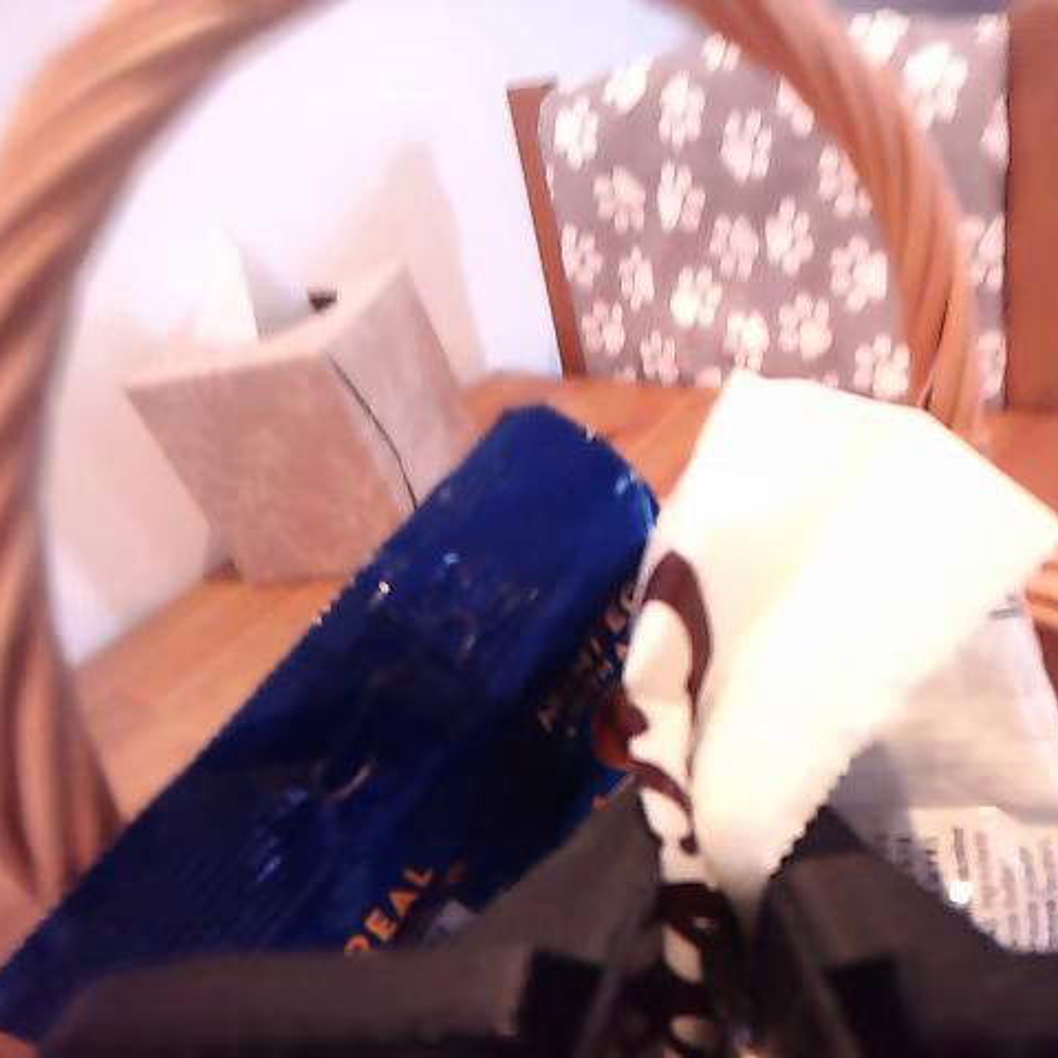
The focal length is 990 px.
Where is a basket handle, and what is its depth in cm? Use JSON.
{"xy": [860, 109], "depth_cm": 15.7}
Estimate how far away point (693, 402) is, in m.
0.57
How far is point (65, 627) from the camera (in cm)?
50.6
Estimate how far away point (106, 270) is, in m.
0.49
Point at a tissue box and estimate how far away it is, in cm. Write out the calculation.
Position in the image: (305, 435)
Endpoints: (190, 488), (451, 369)
Apparent size = √((451 - 190)² + (488 - 369)²) = 287 px
True size ≈ 13.9 cm
Depth = focal length × true size / apparent size = 990 × 13.9 / 287 = 47.9 cm
